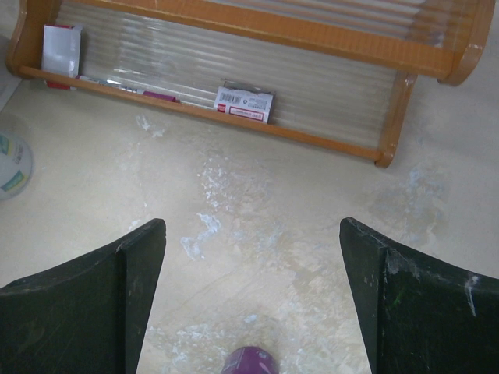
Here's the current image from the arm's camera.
Operator: I need the approach-axis distance from the fingertips to the marker at column 110, row 83. Use cm.
Robot: Around 28.6 cm to go.
Operator: lateral offset of the marker at column 110, row 83 from the gripper fingers, in cm?
Robot: It comes to 19.2 cm left.
